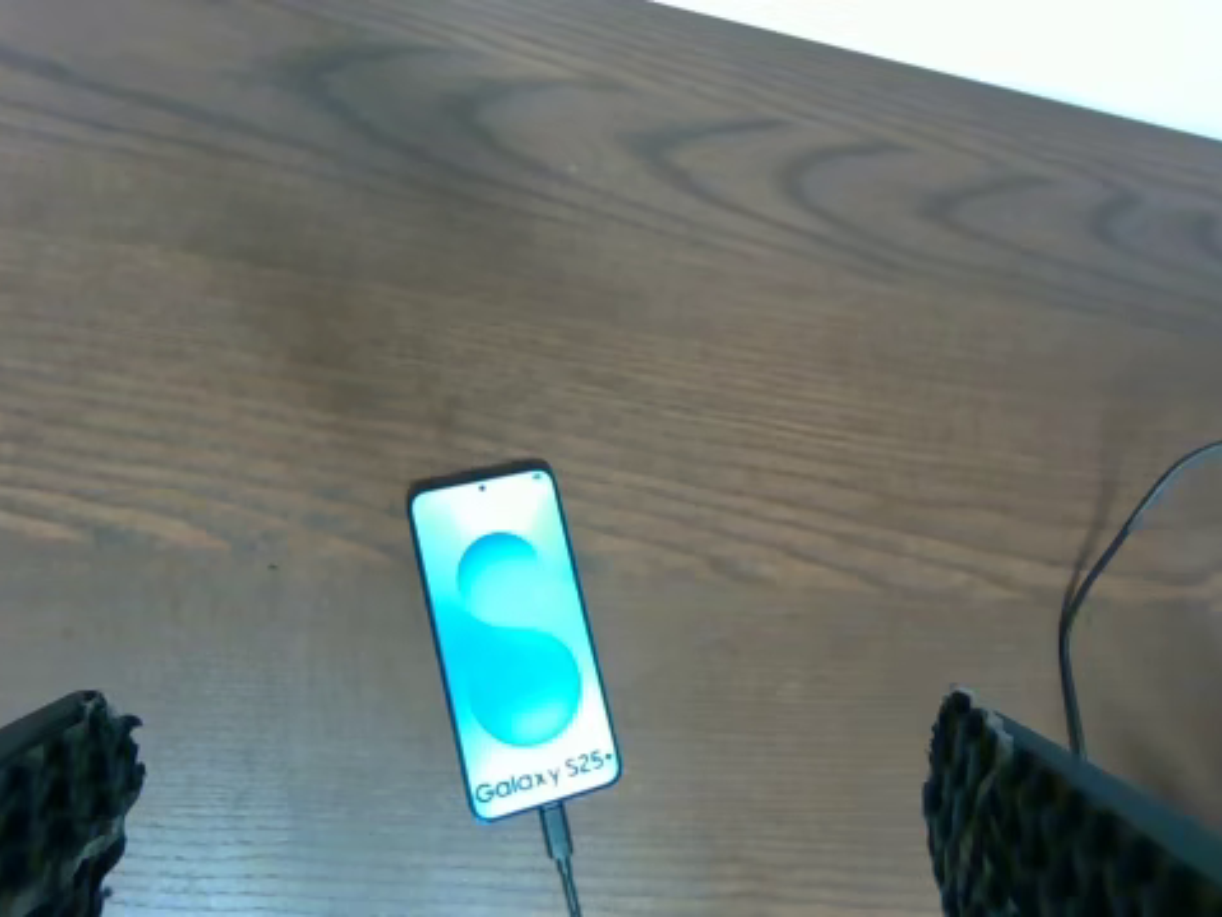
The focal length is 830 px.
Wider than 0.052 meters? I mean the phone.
yes

